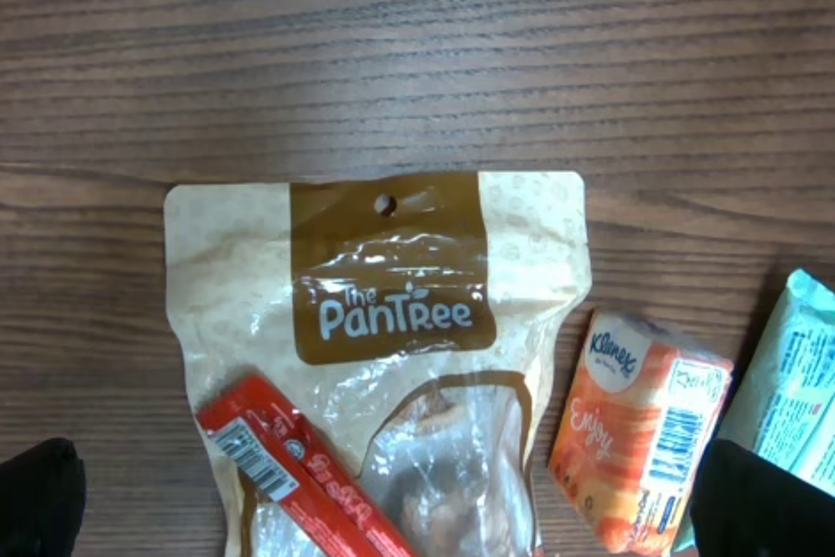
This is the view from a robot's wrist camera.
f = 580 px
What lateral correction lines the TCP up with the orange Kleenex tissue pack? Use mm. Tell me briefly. 90mm right, approximately.
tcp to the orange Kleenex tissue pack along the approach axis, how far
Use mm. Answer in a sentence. The orange Kleenex tissue pack is 84mm ahead.
